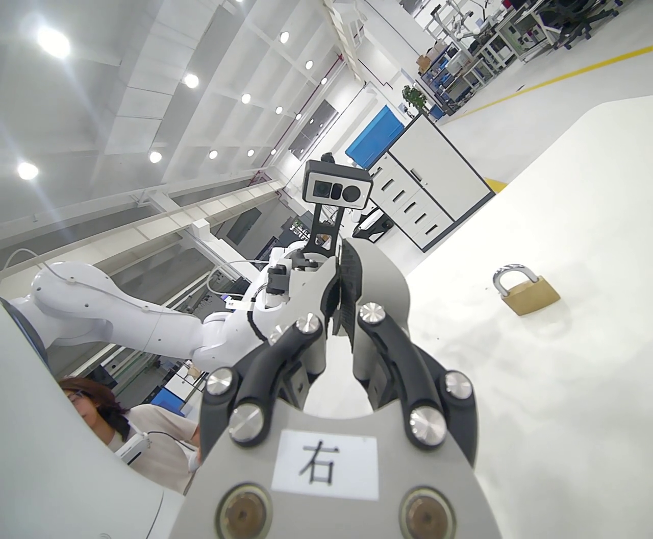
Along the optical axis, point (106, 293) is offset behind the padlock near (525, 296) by 18 cm.
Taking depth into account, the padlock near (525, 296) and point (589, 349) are 7 cm apart.
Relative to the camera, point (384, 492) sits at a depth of 5 cm.
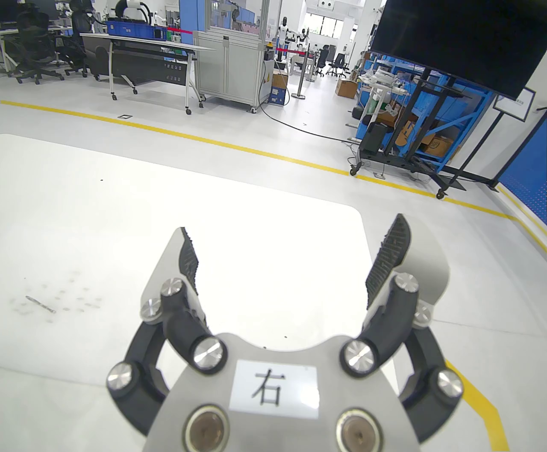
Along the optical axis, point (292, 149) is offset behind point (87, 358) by 213 cm.
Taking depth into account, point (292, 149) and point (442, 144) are 185 cm apart.
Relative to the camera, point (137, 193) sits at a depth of 41 cm.
